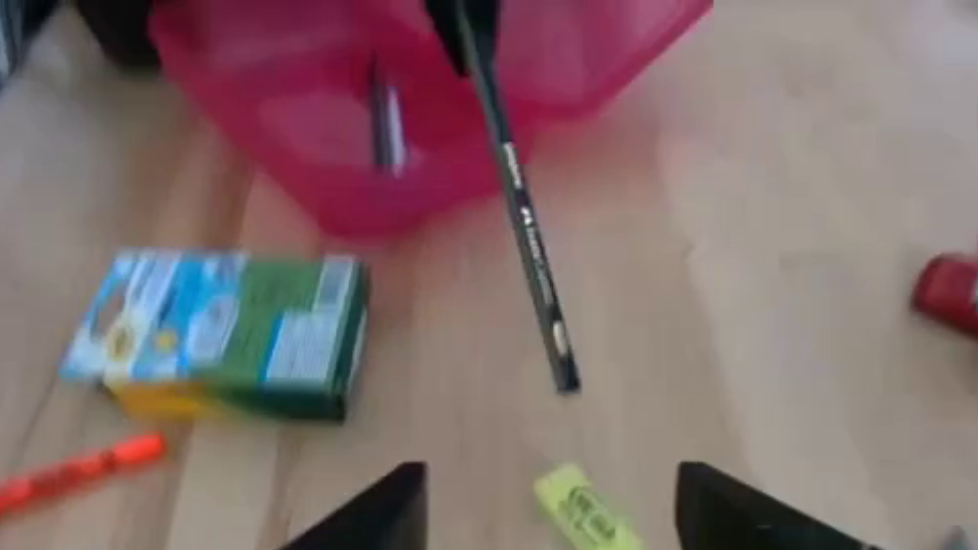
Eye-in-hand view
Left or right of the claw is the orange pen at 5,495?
Left.

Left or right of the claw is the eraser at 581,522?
Right.

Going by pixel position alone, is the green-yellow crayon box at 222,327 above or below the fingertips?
In the image, the green-yellow crayon box at 222,327 is above the fingertips.

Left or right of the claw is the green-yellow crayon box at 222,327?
Left.

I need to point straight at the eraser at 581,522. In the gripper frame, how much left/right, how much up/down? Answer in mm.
In the gripper's own frame, pointing the fingers straight at the eraser at 581,522 calls for a shift of 26 mm to the right and 86 mm down.

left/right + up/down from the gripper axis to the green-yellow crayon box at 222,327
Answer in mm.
It's 122 mm to the left and 26 mm down in the gripper's frame.

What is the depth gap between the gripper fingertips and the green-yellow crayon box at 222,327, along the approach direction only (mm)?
173 mm more.

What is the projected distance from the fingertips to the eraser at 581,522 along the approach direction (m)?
0.120 m along the approach axis.

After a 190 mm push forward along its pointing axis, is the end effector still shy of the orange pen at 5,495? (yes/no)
no

